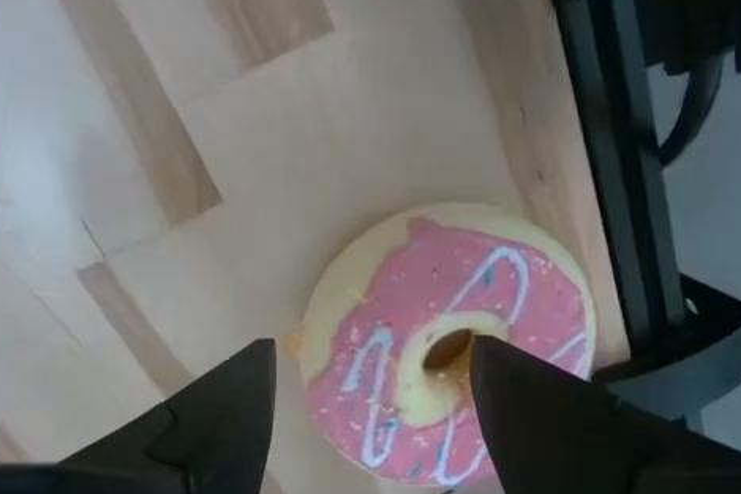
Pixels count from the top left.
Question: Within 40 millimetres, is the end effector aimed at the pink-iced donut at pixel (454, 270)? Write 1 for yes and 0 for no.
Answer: 1

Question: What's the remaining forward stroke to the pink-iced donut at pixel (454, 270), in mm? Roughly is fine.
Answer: 16

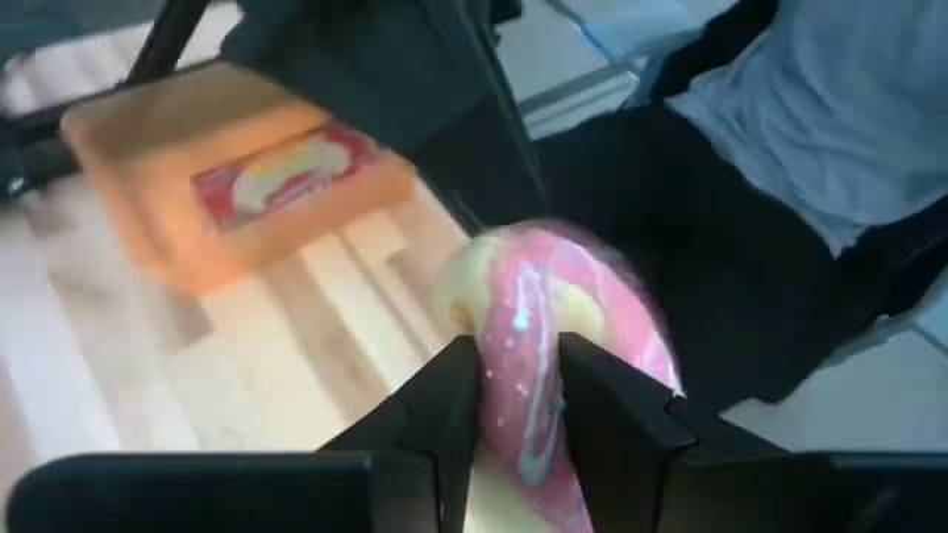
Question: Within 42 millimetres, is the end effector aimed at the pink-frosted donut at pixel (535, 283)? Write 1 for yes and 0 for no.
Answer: 1

